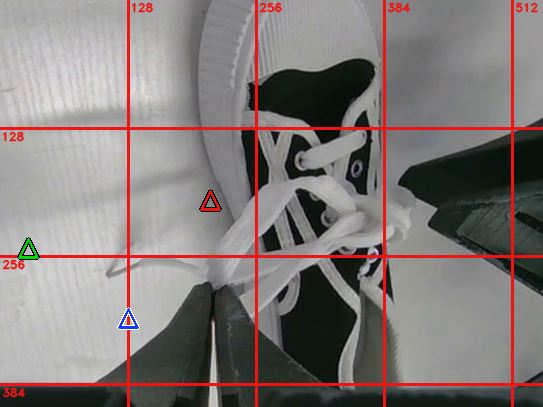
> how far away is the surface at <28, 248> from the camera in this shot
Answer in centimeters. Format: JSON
{"value_cm": 21.8}
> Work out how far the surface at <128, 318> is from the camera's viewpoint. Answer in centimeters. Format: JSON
{"value_cm": 25.9}
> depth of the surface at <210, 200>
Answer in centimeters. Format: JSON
{"value_cm": 27.1}
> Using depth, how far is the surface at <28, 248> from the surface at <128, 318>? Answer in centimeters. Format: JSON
{"value_cm": 6.6}
